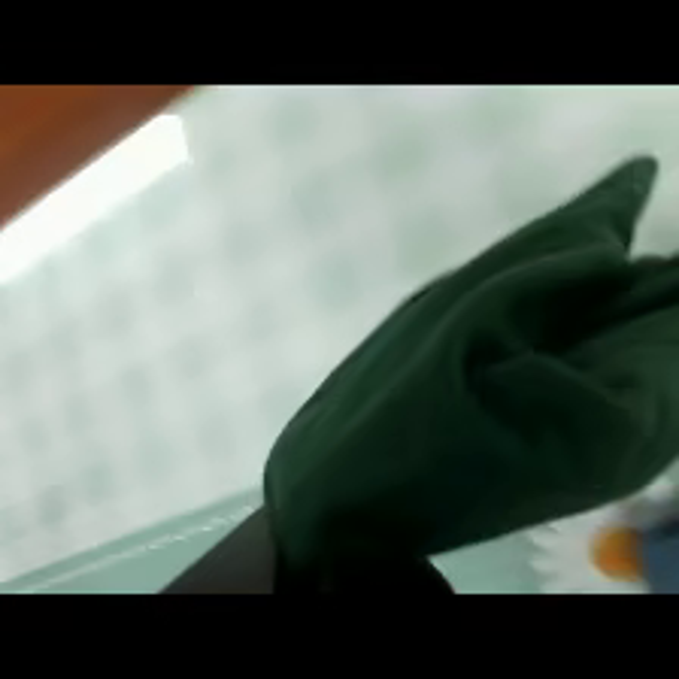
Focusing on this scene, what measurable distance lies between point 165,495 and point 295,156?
1.128 ft

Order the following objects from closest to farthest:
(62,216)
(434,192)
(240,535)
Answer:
1. (240,535)
2. (434,192)
3. (62,216)

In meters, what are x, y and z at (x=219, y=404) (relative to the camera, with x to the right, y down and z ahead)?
(-0.070, 0.026, 0.646)

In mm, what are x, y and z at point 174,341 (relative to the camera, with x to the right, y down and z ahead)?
(-116, -35, 669)

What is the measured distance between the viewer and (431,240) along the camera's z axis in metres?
0.544

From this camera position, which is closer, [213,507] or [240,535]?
[240,535]

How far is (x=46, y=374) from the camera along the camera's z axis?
0.756m

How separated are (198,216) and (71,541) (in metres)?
0.375

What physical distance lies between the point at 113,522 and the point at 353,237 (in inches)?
15.12

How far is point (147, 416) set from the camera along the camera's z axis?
2.259 feet

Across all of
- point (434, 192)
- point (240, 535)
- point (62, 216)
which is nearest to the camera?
point (240, 535)

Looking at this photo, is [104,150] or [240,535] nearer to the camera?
[240,535]

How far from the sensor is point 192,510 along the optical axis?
2.195 ft

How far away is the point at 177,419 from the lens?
67.1cm

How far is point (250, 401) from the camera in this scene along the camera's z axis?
629 millimetres

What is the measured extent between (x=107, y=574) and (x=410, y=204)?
48.2 centimetres

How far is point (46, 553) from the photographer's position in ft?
2.527

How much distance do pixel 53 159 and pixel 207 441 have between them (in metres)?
0.346

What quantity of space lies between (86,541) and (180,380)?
21.8cm

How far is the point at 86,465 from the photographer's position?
2.411ft

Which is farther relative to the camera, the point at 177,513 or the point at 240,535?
the point at 177,513

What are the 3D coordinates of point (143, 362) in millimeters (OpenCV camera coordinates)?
(-149, -15, 688)

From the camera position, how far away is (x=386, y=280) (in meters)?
0.563
